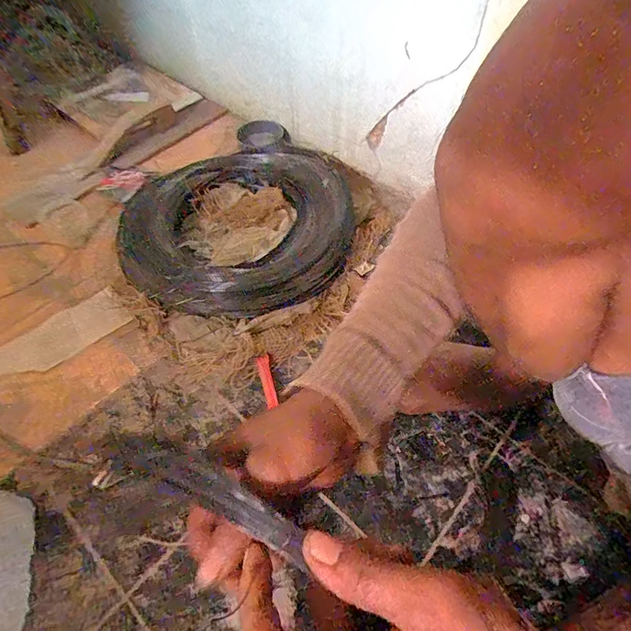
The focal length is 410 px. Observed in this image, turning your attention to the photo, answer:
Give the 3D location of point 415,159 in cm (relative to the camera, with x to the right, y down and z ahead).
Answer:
(16.9, -26.4, 69.3)

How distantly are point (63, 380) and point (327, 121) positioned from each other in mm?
604

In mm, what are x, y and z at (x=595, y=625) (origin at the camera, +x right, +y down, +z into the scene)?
(254, 282, 372)

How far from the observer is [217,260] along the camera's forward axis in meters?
0.59

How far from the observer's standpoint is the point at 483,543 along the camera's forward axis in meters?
0.42

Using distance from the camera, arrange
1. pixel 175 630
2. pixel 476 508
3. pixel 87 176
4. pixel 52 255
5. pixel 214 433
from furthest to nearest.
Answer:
pixel 87 176, pixel 52 255, pixel 214 433, pixel 476 508, pixel 175 630

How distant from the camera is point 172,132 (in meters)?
0.83

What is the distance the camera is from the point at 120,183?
0.73 metres

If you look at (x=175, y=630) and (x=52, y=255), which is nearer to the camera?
(x=175, y=630)

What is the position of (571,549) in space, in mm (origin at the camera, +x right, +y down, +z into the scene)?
(264, 241, 423)

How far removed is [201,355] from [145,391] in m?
0.08

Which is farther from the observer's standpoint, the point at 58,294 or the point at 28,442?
the point at 58,294

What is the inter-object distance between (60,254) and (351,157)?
534mm

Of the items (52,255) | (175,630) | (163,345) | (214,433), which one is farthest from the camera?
(52,255)

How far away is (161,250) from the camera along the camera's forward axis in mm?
594

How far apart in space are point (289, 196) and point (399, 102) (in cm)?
22.5

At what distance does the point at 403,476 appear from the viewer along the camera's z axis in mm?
462

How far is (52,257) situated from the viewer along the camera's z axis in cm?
66.3

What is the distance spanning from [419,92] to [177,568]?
68.9 cm

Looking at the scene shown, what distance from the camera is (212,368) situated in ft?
1.72

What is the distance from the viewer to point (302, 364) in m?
0.55

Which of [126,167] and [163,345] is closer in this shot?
[163,345]

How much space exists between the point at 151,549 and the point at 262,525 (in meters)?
0.29
